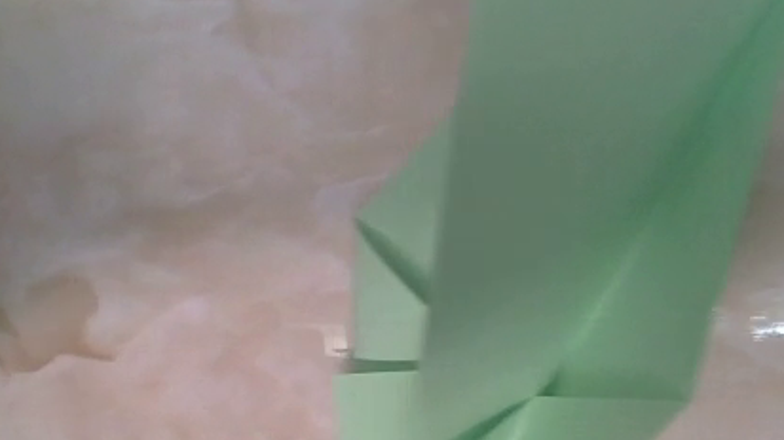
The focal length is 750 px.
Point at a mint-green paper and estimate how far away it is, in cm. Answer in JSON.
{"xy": [543, 256], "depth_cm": 17.6}
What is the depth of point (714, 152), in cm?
17.6
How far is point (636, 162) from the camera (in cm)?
17.5
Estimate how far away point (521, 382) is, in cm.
18.1
